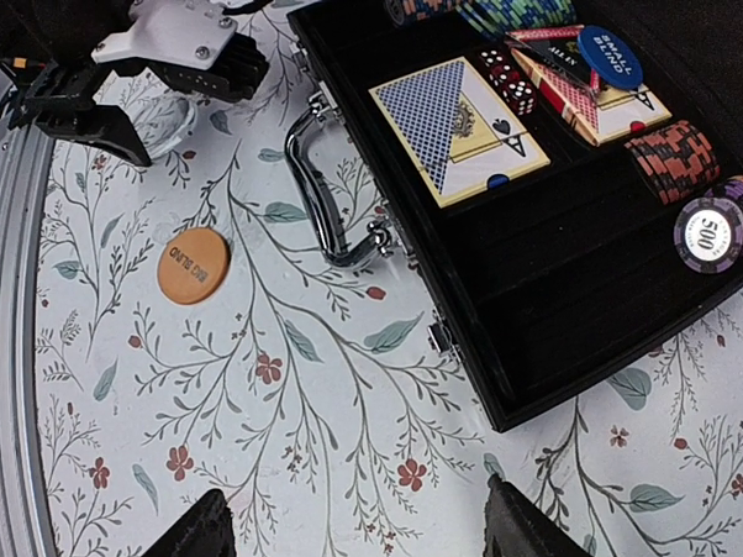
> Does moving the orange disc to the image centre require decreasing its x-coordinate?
no
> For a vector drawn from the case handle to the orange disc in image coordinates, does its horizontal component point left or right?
left
